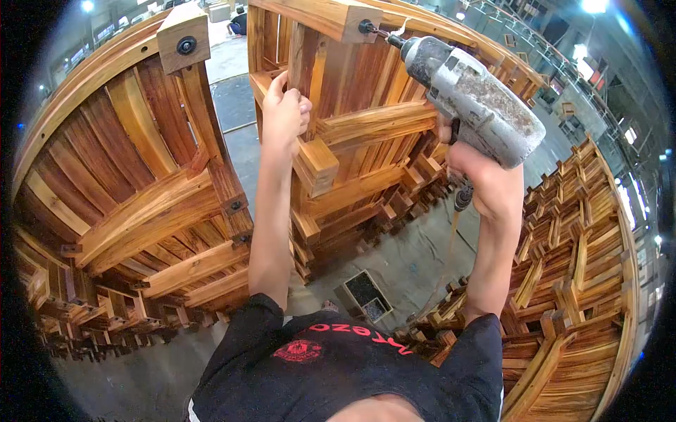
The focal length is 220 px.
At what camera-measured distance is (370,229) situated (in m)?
1.378

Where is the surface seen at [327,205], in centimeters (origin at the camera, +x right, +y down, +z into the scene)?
(-5.5, 0.1, 71.5)

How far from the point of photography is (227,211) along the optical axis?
12.27 inches

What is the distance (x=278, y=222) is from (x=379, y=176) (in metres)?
0.562

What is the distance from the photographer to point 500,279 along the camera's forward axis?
9.37 inches

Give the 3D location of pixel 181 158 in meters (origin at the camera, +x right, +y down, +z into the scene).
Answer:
(-0.286, -0.083, 0.294)

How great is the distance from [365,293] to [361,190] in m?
0.912

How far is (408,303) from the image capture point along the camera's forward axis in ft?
4.539

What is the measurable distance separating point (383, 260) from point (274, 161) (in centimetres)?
143.9

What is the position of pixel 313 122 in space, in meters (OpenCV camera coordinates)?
(-0.053, -0.143, 0.353)

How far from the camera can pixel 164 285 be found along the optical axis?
0.437 m

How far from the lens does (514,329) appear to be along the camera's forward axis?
586mm

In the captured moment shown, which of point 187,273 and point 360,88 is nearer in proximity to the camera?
point 360,88

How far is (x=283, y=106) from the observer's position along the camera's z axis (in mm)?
252

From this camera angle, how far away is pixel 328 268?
1405 mm

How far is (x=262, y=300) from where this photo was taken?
0.323 meters

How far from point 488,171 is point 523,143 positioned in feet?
0.145

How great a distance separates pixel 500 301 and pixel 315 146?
42.6cm

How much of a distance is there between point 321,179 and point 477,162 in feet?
0.915
